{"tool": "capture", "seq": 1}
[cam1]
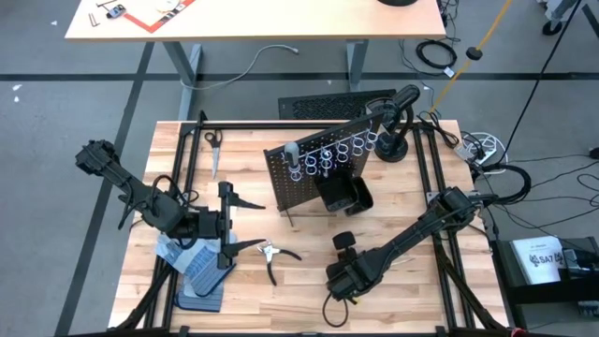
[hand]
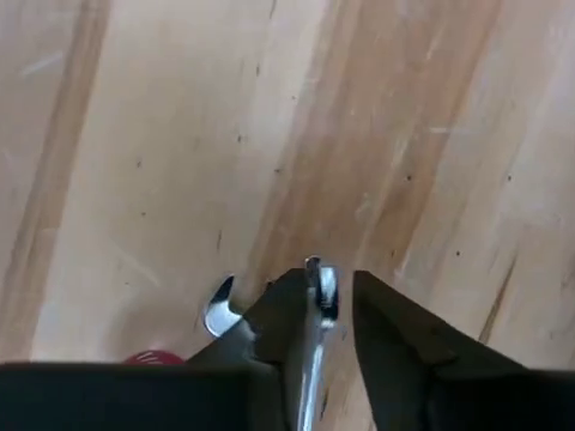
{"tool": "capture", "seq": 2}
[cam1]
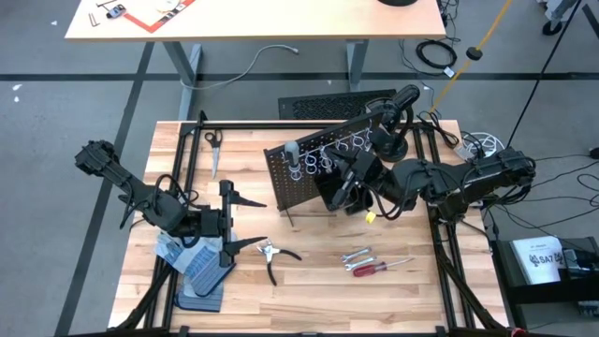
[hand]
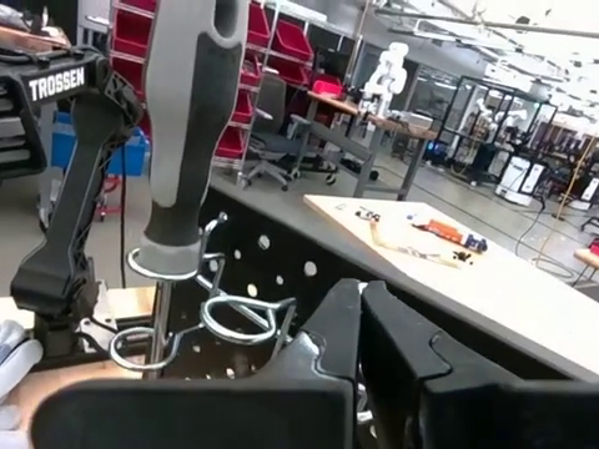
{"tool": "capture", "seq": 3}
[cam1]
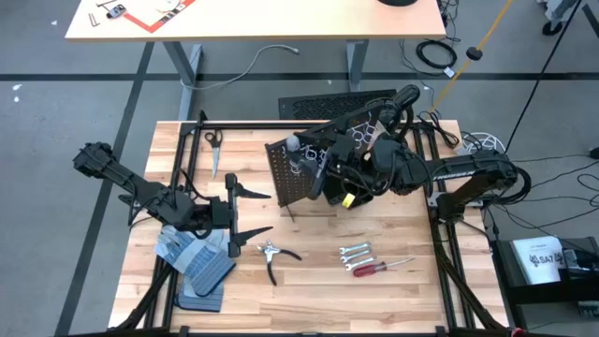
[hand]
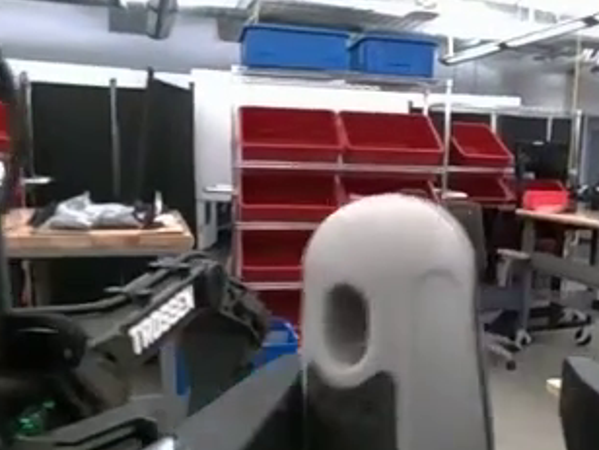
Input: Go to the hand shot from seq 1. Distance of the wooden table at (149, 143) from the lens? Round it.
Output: 10 centimetres.
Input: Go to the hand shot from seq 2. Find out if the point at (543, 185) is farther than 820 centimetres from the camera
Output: Nope.
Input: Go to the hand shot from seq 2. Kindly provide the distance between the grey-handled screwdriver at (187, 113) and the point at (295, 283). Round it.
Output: roughly 8 centimetres
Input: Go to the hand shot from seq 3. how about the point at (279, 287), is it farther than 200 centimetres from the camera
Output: Yep.
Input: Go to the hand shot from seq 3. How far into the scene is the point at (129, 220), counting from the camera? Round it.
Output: Its depth is about 237 centimetres.
